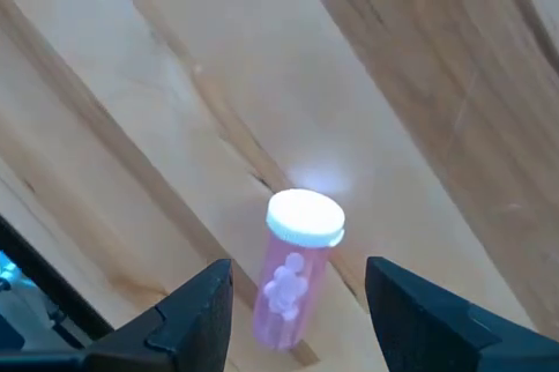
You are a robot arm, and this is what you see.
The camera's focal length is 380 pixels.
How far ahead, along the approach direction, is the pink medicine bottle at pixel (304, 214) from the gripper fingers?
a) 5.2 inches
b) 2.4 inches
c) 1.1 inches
c
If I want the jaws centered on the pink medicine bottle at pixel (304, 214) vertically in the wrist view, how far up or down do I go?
0.3 inches up
